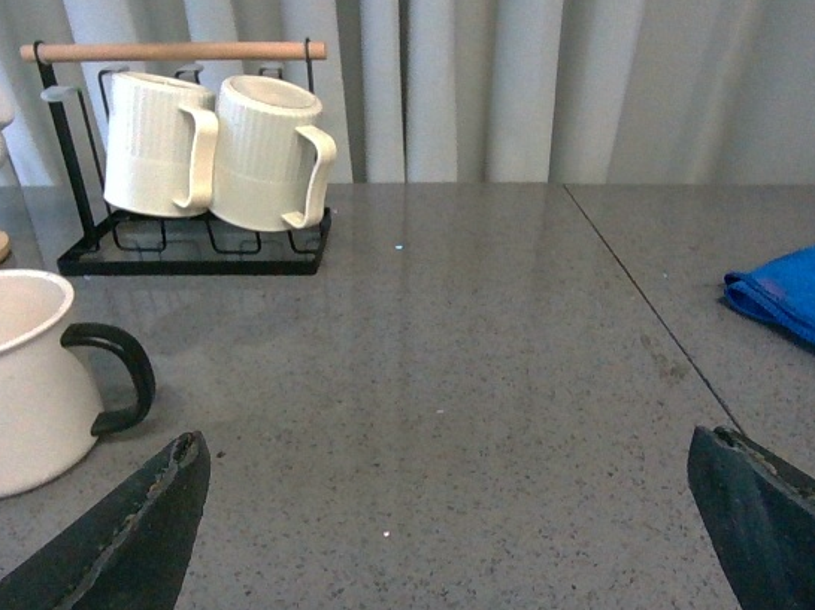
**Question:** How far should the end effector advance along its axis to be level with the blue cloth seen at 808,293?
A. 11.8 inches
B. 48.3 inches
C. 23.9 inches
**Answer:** A. 11.8 inches

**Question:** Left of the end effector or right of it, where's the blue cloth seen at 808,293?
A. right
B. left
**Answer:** A. right

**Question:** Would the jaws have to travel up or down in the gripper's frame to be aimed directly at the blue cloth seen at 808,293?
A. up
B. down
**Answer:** B. down

